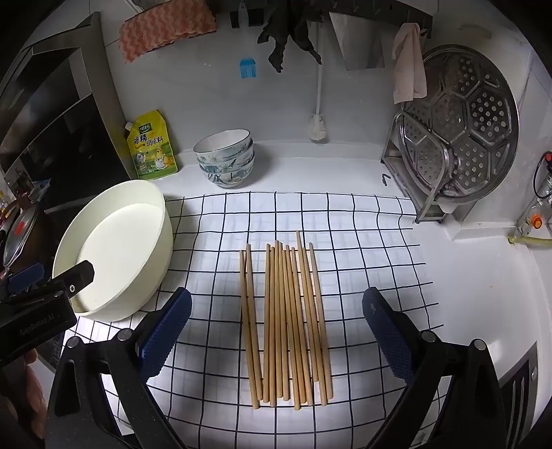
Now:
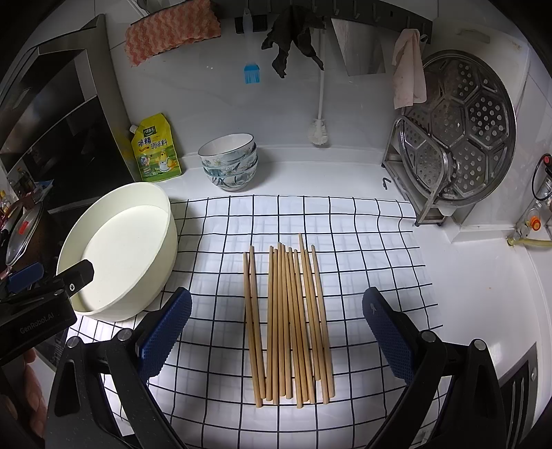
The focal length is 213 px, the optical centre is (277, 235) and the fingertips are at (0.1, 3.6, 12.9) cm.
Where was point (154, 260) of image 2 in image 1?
[149, 259]
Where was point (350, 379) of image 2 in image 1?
[348, 380]
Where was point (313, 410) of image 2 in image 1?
[311, 412]
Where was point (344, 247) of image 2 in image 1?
[342, 245]
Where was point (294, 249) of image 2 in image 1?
[291, 247]
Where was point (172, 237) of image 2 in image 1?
[167, 235]
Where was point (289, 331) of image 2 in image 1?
[287, 331]
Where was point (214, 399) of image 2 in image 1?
[211, 400]
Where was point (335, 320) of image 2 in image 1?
[334, 320]
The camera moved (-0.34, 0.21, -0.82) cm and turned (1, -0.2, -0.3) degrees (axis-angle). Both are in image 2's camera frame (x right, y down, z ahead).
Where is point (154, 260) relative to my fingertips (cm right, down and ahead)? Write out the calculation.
Same point in image 1: (149, 259)
Lens distortion: too large to triangulate
Depth ≈ 25.3 cm
Right of the camera ≈ -16.7 cm
Down from the camera ≈ 3.4 cm
From the fingertips = (right, down, depth) - fingertips = (-16.7, 3.4, 25.3) - (0.1, 3.6, 12.9) = (-16.8, -0.2, 12.4) cm
Between the fingers? no
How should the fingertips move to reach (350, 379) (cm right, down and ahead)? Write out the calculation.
Same point in image 1: (348, 380)
Lens distortion: too large to triangulate
Depth ≈ 22.2 cm
Right of the camera ≈ 9.6 cm
Down from the camera ≈ 19.0 cm
From the fingertips = (right, down, depth) - fingertips = (9.6, 19.0, 22.2) - (0.1, 3.6, 12.9) = (9.5, 15.4, 9.3) cm
Between the fingers? no
